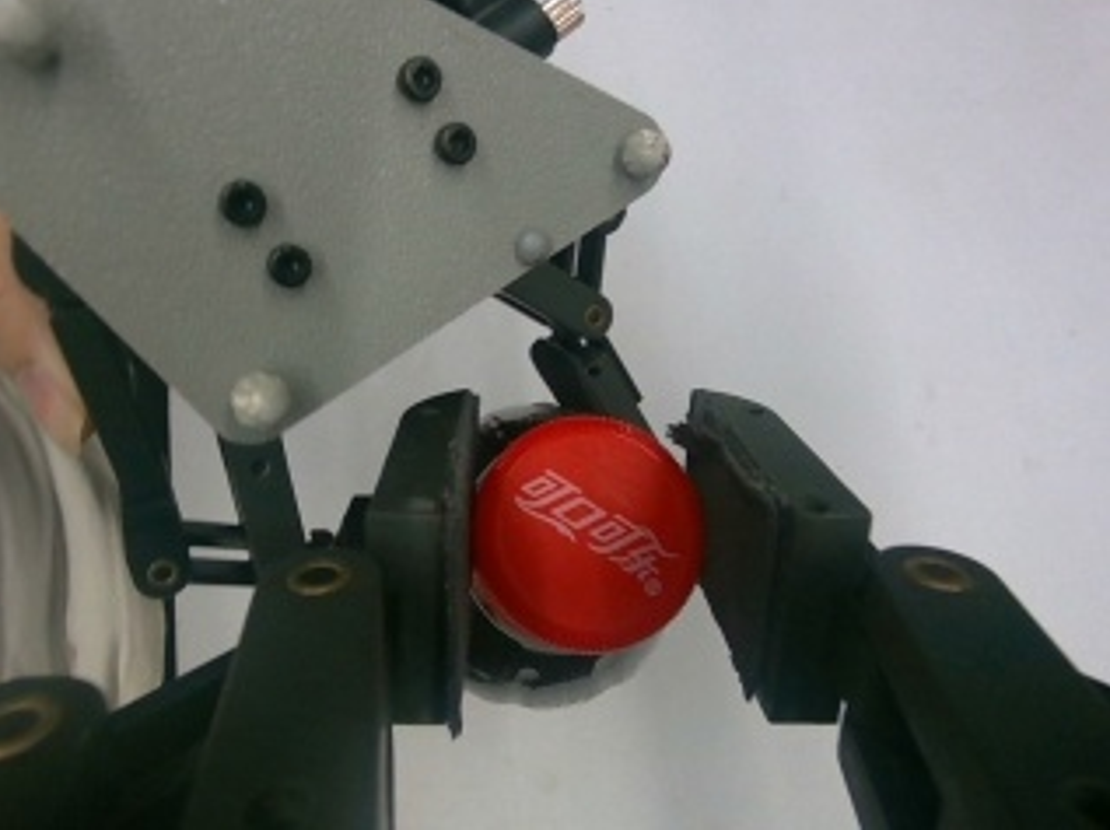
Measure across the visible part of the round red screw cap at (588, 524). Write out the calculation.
Physical size ≈ 2.8 cm
Edges: (588, 415), (588, 656)
Size in pixels = 656 − 415 = 241 px
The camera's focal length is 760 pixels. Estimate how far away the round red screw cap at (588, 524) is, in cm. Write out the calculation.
Distance from the camera = focal length × physical size ÷ size in pixels = 760 × 2.8 ÷ 241 = 8.8 cm
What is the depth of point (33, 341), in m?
0.126
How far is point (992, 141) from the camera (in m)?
0.343
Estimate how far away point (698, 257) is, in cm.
32.5
